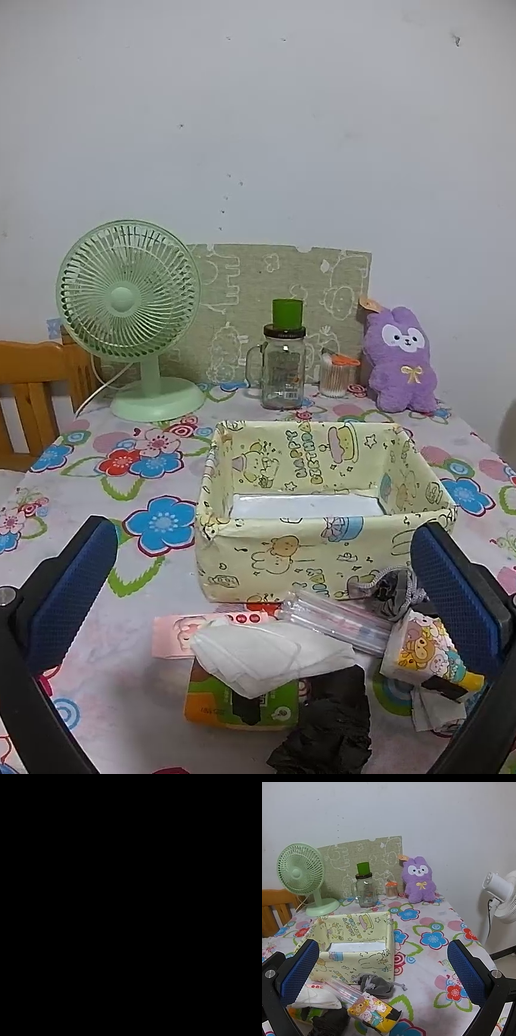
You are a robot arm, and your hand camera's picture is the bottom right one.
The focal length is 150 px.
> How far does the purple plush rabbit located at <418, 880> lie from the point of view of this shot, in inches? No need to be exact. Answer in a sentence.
From the lens, the purple plush rabbit located at <418, 880> is about 25 in away.
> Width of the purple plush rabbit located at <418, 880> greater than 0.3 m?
no
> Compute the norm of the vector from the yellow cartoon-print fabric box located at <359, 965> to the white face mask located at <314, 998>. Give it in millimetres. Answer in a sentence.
The estimated distance from the white face mask located at <314, 998> to the yellow cartoon-print fabric box located at <359, 965> is 105 mm.
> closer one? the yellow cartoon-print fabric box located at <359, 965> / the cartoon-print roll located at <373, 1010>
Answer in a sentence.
Between the yellow cartoon-print fabric box located at <359, 965> and the cartoon-print roll located at <373, 1010>, the one that comes first in depth is the cartoon-print roll.
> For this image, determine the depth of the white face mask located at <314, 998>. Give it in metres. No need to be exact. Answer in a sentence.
Relative to the camera, the white face mask located at <314, 998> sits at a depth of 0.20 m.
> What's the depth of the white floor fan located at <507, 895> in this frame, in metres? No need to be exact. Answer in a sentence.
The estimated depth of the white floor fan located at <507, 895> from the camera is 0.57 m.
